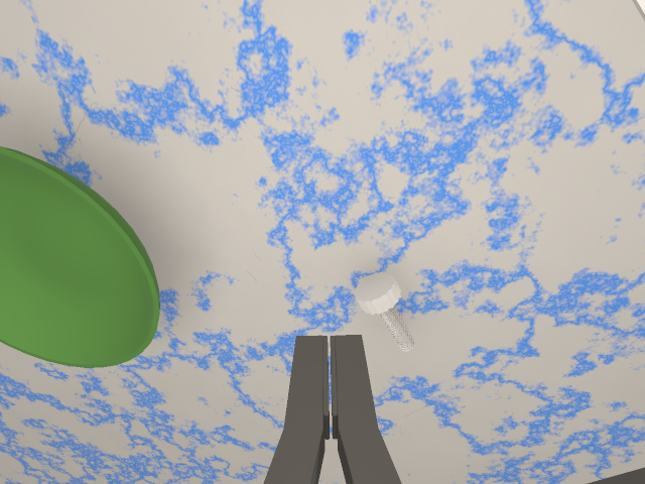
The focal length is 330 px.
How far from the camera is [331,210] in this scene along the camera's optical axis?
171 mm

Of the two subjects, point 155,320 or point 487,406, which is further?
point 487,406

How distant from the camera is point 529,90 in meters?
0.13

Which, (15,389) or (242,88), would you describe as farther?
(15,389)

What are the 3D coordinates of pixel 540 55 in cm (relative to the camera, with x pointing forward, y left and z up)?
(12.8, -8.6, 7.3)

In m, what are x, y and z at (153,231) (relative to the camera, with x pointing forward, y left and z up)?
(0.190, 0.098, 0.006)

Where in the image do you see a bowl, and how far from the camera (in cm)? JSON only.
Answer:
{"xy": [70, 270], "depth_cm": 20.8}

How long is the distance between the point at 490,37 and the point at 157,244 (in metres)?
0.20

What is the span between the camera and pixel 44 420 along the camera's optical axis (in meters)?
0.31

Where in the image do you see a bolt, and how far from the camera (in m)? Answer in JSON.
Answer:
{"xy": [381, 298], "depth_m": 0.167}

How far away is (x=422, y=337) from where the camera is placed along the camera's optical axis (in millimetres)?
207

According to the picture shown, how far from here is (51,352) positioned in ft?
0.69

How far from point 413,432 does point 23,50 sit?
333mm

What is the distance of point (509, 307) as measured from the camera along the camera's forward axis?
0.617ft

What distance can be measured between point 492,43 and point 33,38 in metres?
0.20

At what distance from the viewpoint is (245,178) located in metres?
0.17

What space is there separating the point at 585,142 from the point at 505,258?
63 mm

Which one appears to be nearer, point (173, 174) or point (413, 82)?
point (413, 82)

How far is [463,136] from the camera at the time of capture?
0.479ft
